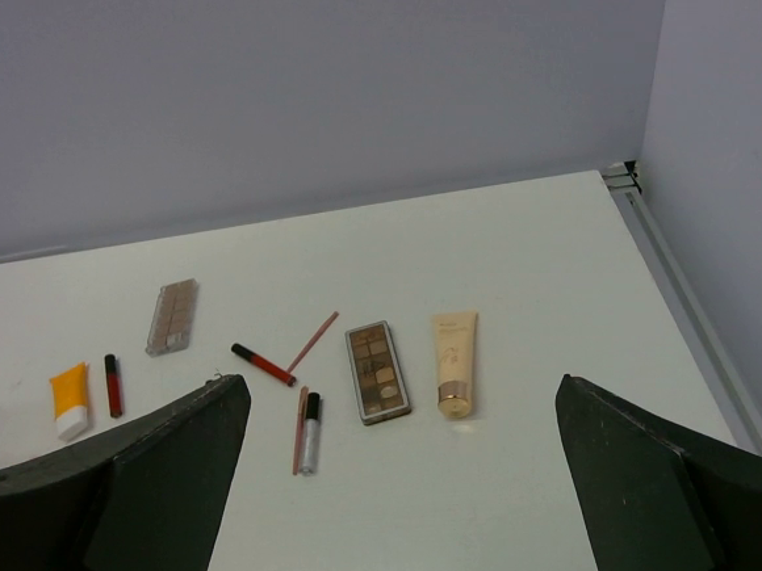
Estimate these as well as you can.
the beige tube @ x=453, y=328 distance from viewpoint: 57.3 cm
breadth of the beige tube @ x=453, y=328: 3.6 cm
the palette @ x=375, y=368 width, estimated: 5.0 cm
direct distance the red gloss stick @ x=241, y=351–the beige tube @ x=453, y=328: 25.5 cm
